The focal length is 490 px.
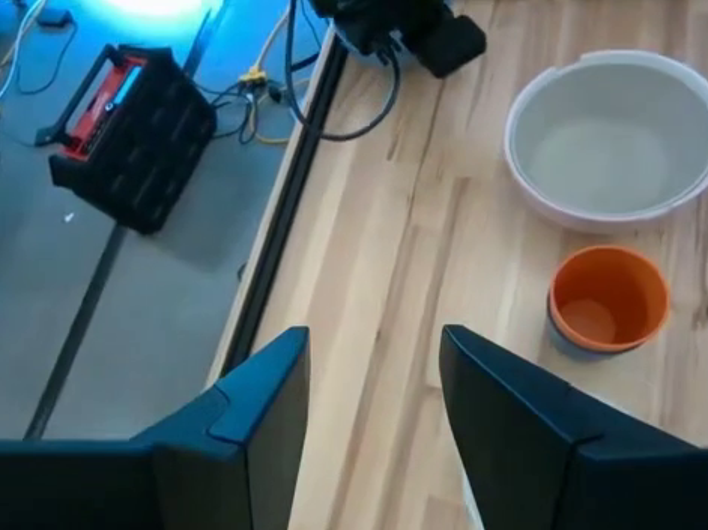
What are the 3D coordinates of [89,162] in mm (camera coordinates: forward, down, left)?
(1349, -294, 760)

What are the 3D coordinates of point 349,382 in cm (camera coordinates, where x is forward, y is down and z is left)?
(52.7, 12.7, 0.6)

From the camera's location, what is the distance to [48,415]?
5.054 feet

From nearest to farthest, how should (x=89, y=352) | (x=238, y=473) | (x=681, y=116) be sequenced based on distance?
(x=238, y=473), (x=681, y=116), (x=89, y=352)

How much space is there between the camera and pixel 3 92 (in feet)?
7.344

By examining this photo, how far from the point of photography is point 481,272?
0.537m

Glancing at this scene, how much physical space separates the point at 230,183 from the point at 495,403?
1718mm

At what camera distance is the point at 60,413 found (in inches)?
60.29

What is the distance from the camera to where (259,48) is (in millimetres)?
1933

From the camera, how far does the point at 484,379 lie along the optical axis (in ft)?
0.265

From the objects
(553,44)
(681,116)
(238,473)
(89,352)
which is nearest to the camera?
(238,473)

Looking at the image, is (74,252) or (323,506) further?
(74,252)

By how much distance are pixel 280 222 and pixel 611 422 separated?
56.4cm

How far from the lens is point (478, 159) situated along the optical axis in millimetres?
587

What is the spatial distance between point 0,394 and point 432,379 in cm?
176.4

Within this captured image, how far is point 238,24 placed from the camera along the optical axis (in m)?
2.019

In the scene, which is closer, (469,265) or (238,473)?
(238,473)

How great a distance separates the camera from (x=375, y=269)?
22.32 inches

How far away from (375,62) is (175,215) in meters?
1.234

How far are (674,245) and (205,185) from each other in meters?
1.524

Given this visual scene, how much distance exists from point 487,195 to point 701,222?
0.680 ft

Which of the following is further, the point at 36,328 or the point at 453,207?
the point at 36,328

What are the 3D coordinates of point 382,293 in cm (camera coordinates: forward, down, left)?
(55.5, 3.2, -3.1)
